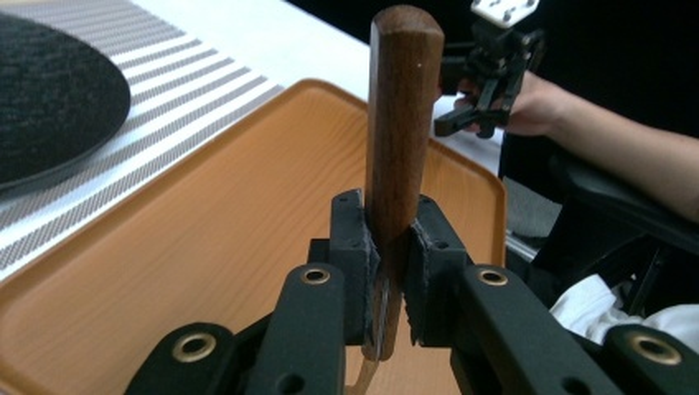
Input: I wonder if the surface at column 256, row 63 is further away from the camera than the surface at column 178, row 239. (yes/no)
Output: yes
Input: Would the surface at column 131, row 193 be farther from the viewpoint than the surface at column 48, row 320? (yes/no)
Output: yes
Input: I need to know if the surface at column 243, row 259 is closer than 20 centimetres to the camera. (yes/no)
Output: no
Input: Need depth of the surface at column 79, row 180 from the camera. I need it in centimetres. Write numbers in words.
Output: twenty-four centimetres
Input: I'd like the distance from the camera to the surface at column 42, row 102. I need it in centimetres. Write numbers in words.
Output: twenty-six centimetres
